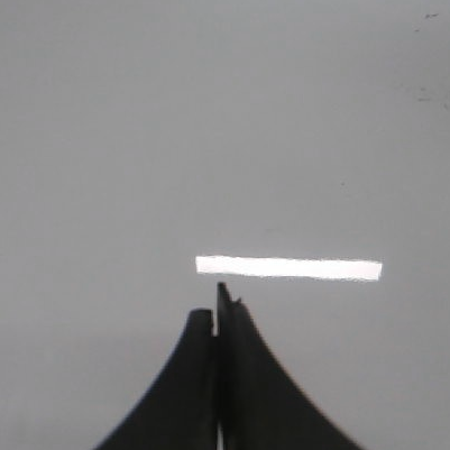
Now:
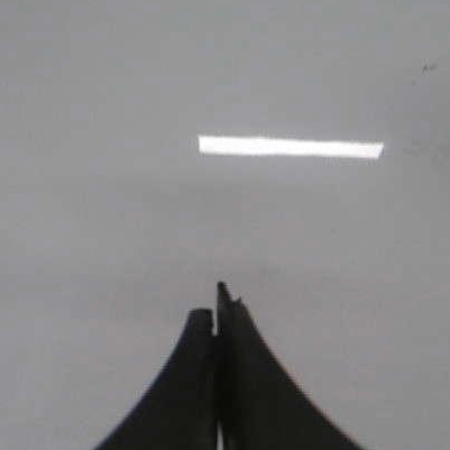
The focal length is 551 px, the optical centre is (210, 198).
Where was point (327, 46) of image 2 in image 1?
[325, 1]
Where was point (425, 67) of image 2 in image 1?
[427, 18]
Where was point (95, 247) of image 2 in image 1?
[81, 207]
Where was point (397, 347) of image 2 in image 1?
[424, 314]
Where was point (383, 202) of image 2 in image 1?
[394, 152]
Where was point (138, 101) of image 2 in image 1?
[133, 56]
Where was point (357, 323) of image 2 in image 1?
[376, 287]
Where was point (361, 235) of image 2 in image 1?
[374, 187]
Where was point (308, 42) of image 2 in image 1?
out of view
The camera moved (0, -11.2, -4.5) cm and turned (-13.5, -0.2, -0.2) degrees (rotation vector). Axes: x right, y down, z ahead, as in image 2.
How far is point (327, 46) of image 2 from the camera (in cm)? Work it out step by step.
Same point in image 1: (325, 1)
Lens distortion: small
Without the rotation = (325, 1) rotated by (13.5, 0.2, 0.2) degrees = (343, -162)
Shift in y = -162 − 46 = -208 px
Pixels from centre = -162 − 198 = -360 px
Depth = (focal length × move down − pixels from centre × move ahead) / shift = (551 × (-11.2) − (-360) × (-4.5)) / (-208) = (-6171.2 − 1620) / (-208) = -7791.2 / (-208) = 37.5 cm
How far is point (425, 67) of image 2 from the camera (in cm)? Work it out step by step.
Same point in image 1: (427, 18)
Lens distortion: small
Without the rotation = (427, 18) rotated by (13.5, 0.2, 0.2) degrees = (455, -140)
Shift in y = -140 − 67 = -207 px
Pixels from centre = -140 − 198 = -338 px
Depth = (focal length × move down − pixels from centre × move ahead) / shift = (551 × (-11.2) − (-338) × (-4.5)) / (-207) = (-6171.2 − 1521) / (-207) = -7692.2 / (-207) = 37.2 cm
